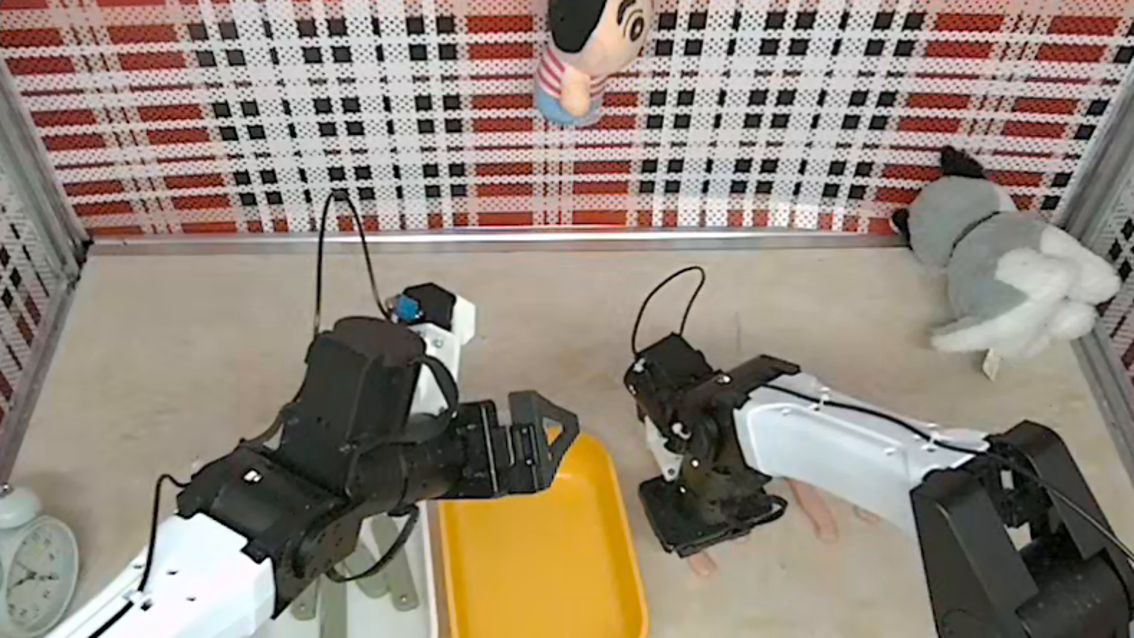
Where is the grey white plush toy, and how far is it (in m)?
(1019, 285), 1.041 m
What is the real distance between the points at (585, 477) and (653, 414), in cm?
18.2
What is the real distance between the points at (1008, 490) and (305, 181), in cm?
87.7
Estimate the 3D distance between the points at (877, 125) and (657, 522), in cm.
56.5
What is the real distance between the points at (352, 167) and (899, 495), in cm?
79.9
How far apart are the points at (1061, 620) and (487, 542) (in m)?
0.532
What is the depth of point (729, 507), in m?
0.857
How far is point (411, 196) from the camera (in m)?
1.260
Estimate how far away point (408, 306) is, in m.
0.713
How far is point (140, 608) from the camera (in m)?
0.502
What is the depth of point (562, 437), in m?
0.751
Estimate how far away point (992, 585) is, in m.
0.544
